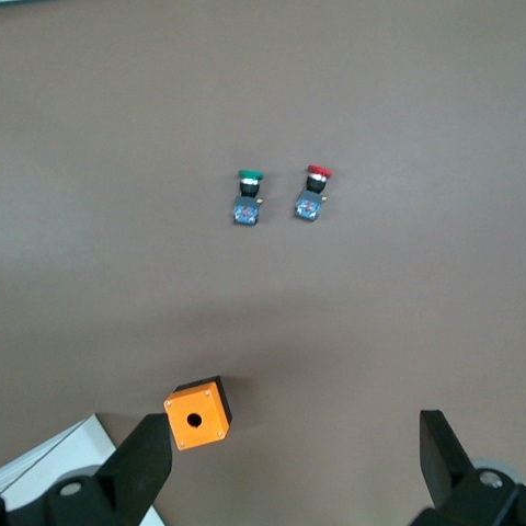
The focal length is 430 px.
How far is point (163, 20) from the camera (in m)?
0.632
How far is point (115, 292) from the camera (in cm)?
67.1
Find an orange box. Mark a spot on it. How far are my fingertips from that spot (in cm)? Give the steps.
Where the fingertips would meet: at (295, 419), depth ~ 16.4 cm
Orange box: at (197, 410), depth ~ 62.7 cm
Forward = object depth - fingertip depth = 62.7 - 16.4 = 46.3 cm
Right of the fingertips ~ -17.6 cm
Down from the fingertips ~ 15.7 cm
Straight-line distance = sqrt(forward**2 + right**2 + down**2) = sqrt(46.3**2 + (-17.6)**2 + 15.7**2) = 52.0 cm
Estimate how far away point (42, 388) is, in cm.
68.4
